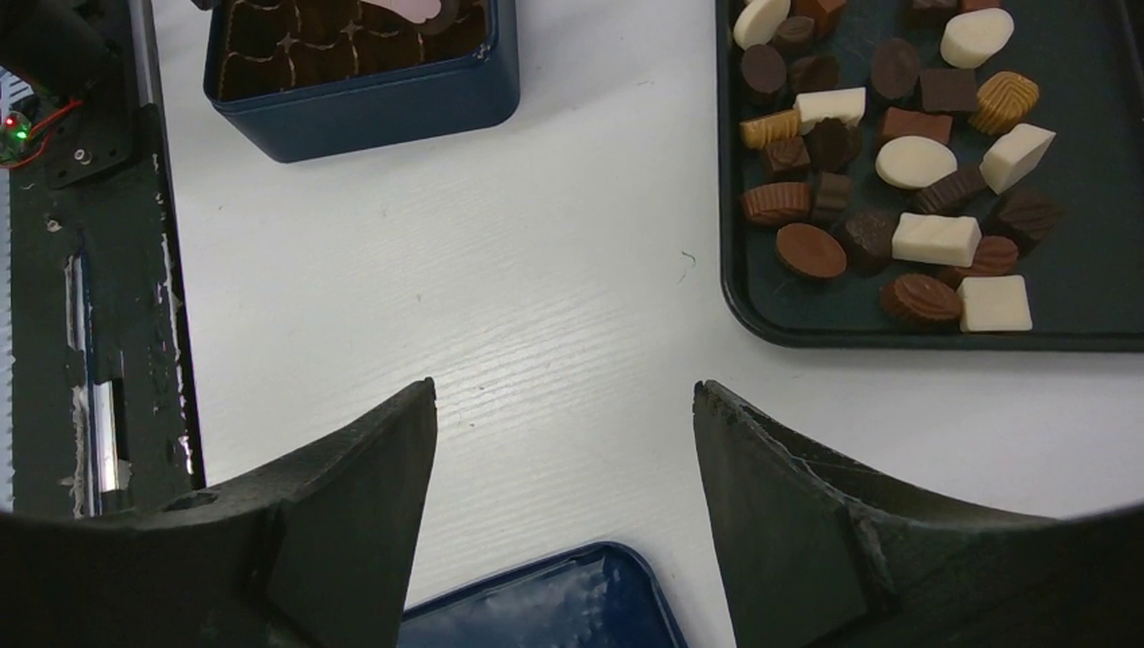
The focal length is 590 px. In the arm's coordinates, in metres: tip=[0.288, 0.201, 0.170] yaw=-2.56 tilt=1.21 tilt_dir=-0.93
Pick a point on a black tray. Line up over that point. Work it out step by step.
Black tray: pixel (1074, 46)
Going straight down, the gripper lands at: (611, 456)
Offset right in the picture ≈ 0.265 m
Offset up in the picture ≈ 0.222 m
Picture right, in the arm's axes = (cos(yaw), sin(yaw)) = (cos(-2.56), sin(-2.56)) = (-0.836, -0.549)
Picture up, in the arm's axes = (-sin(yaw), cos(yaw)) = (0.549, -0.836)
Move = offset right × picture right + offset up × picture up = 0.265 × (-0.836, -0.549) + 0.222 × (0.549, -0.836) = (-0.100, -0.331) m
Goal = tip + move = (0.288, 0.201) + (-0.100, -0.331) = (0.188, -0.130) m
Distance to move = √((-0.100)² + (-0.331)²) = 0.346 m
Lined up already (within 0.02 m)? 0.346 ≥ 0.02, so no
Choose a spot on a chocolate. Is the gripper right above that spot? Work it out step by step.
Chocolate: pixel (812, 255)
Going straight down, the gripper lands at: (611, 456)
Offset right in the picture ≈ 0.106 m
Offset up in the picture ≈ 0.098 m
Picture right, in the arm's axes = (cos(yaw), sin(yaw)) = (cos(-2.56), sin(-2.56)) = (-0.836, -0.549)
Picture up, in the arm's axes = (-sin(yaw), cos(yaw)) = (0.549, -0.836)
Move = offset right × picture right + offset up × picture up = 0.106 × (-0.836, -0.549) + 0.098 × (0.549, -0.836) = (-0.035, -0.140) m
Goal = tip + move = (0.288, 0.201) + (-0.035, -0.140) = (0.253, 0.061) m
Distance to move = √((-0.035)² + (-0.140)²) = 0.144 m
Lined up (within 0.02 m)? 0.144 ≥ 0.02, so no
